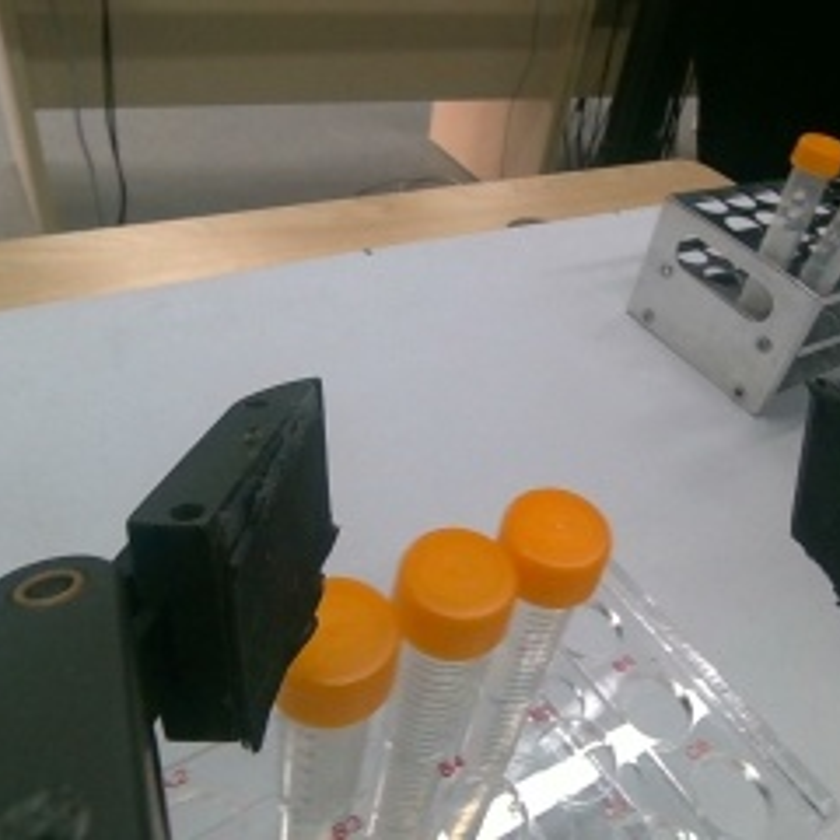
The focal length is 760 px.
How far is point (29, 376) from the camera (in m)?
0.32
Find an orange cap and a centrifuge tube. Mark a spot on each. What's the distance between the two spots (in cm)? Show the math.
Orange cap: at (341, 677), depth ~ 11.1 cm
Centrifuge tube: at (456, 579), depth ~ 12.8 cm
Offset across the image ~ 2.0 cm
Depth offset = 12.8 - 11.1 = 1.7 cm
Distance = sqrt(offset across the image**2 + depth offset**2) = sqrt(2.0**2 + 1.7**2) = 2.6 cm
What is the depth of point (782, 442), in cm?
37.5
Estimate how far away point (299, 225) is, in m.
0.50
